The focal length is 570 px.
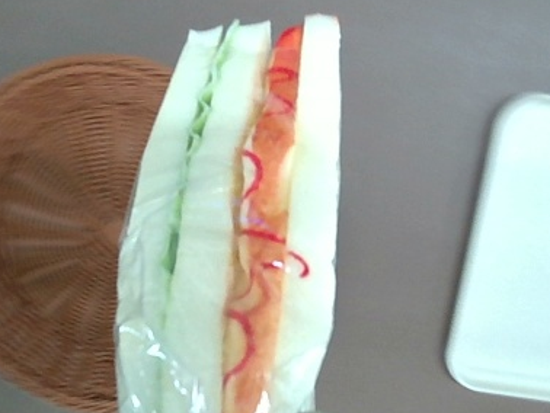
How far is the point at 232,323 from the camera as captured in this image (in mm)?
108

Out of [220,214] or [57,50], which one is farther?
[57,50]

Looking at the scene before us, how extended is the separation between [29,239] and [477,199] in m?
0.386

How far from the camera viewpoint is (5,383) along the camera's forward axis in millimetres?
537

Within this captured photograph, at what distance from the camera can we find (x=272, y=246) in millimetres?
113

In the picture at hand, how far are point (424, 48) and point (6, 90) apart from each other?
33.0 centimetres

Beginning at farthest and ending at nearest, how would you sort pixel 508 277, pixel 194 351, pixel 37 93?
pixel 508 277
pixel 37 93
pixel 194 351

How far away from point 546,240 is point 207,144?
17.08 inches

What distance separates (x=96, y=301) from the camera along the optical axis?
1.657ft

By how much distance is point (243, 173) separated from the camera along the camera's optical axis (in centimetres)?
12.0

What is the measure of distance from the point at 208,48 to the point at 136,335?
75mm

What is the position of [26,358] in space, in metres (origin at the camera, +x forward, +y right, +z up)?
(0.492, -0.212, -0.130)

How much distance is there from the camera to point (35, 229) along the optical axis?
490mm

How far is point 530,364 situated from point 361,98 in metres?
0.285

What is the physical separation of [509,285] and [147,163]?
1.433ft

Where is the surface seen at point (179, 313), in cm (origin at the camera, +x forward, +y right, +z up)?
(10.9, -1.8, -2.0)

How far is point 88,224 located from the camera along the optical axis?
48.9 cm

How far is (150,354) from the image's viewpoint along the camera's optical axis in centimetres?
10.8

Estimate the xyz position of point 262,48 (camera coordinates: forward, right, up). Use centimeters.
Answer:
(14.2, -0.3, 4.0)

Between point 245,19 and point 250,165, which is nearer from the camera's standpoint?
point 250,165

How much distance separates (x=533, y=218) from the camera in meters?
0.474

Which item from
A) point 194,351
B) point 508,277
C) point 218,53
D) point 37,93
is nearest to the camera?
point 194,351

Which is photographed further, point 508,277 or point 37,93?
point 508,277
